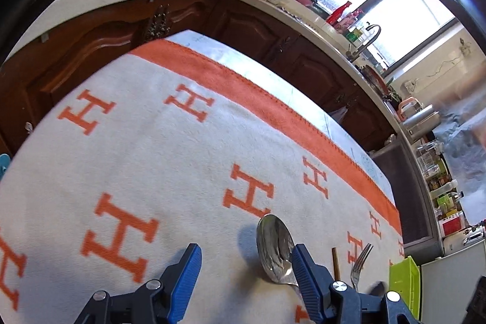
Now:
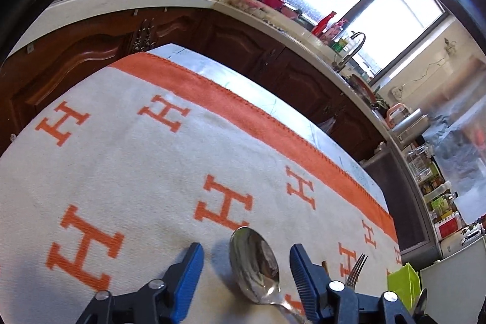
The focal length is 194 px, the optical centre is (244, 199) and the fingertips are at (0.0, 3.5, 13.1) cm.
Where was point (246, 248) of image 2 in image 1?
[271, 233]
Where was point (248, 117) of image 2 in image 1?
[268, 107]
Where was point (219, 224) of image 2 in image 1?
[244, 210]
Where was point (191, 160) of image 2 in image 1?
[218, 150]
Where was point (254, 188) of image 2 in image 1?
[275, 177]
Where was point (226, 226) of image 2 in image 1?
[251, 212]
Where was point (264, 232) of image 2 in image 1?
[284, 219]
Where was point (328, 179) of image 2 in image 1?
[340, 170]
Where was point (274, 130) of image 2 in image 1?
[292, 121]
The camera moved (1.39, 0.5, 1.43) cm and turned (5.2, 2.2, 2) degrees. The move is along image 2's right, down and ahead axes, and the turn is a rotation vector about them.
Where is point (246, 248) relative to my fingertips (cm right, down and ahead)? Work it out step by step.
Same point in image 1: (271, 233)
Lens distortion: too large to triangulate
Estimated depth ≈ 12.3 cm
Right of the camera = (x − centre x) × depth / focal length = (246 − 244) × 12.3 / 194 = 0.1 cm
Down from the camera = (y − centre y) × depth / focal length = (248 − 199) × 12.3 / 194 = 3.1 cm
Offset = (right, down, depth) − fingertips = (0.1, 3.1, 12.3) − (0.0, 3.5, 13.1) = (0.1, -0.4, -0.8) cm
Between the fingers? yes
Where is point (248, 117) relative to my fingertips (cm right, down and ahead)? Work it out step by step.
Same point in image 1: (268, 107)
Lens distortion: too large to triangulate
Estimated depth ≈ 23.9 cm
Right of the camera ≈ 0.6 cm
Down from the camera ≈ -10.9 cm
Offset = (right, down, depth) − fingertips = (0.6, -10.9, 23.9) − (0.0, 3.5, 13.1) = (0.6, -14.4, 10.8) cm
Between the fingers? no
